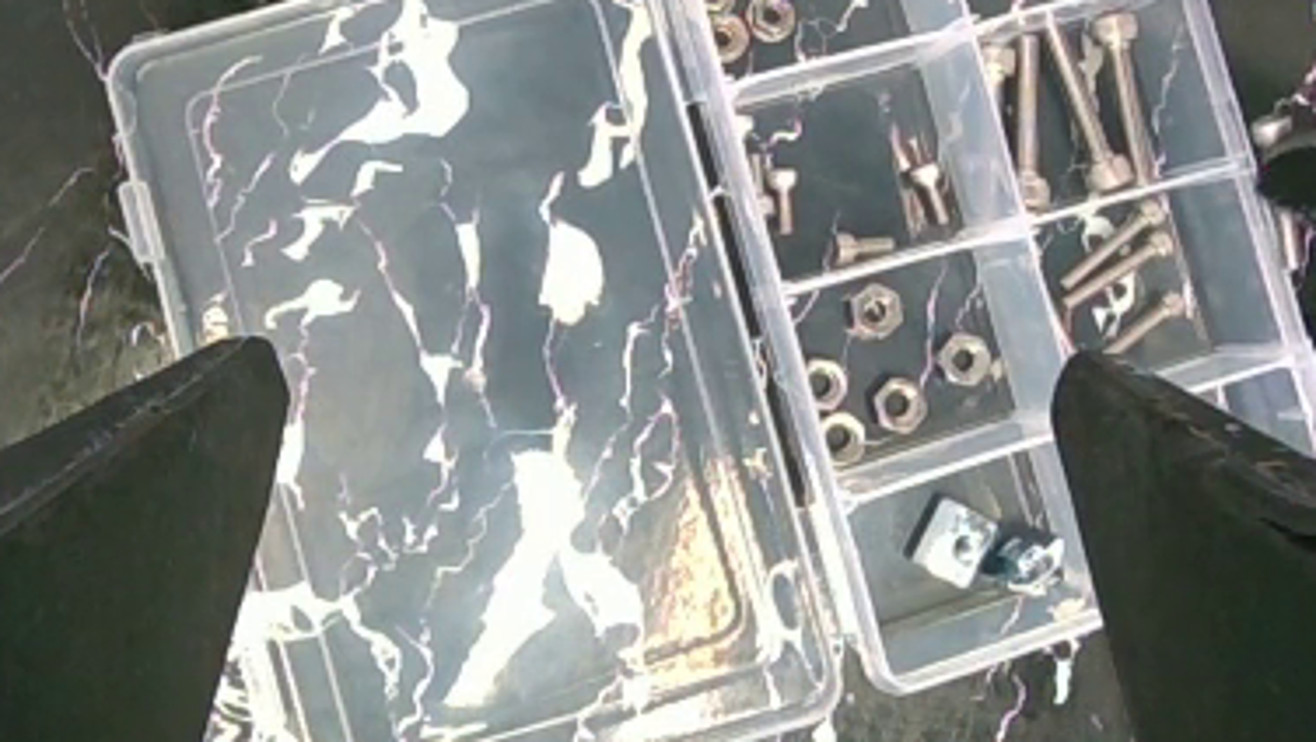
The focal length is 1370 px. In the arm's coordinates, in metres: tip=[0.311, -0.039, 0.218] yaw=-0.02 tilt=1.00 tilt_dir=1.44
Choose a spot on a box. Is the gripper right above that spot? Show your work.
Box: pixel (663, 302)
Spot straight below the gripper: (542, 385)
Offset right in the picture ≈ 0.032 m
Offset up in the picture ≈ 0.023 m
Picture right, in the arm's axes = (cos(yaw), sin(yaw)) = (cos(-0.02), sin(-0.02)) = (1.000, -0.020)
Picture up, in the arm's axes = (-sin(yaw), cos(yaw)) = (0.020, 1.000)
Move = offset right × picture right + offset up × picture up = 0.032 × (1.000, -0.020) + 0.023 × (0.020, 1.000) = (0.032, 0.022) m
Goal = tip + move = (0.311, -0.039) + (0.032, 0.022) = (0.343, -0.017) m
Length of the move = √(0.032² + 0.022²) = 0.039 m
Lined up (within 0.02 m)? 0.039 ≥ 0.02, so no
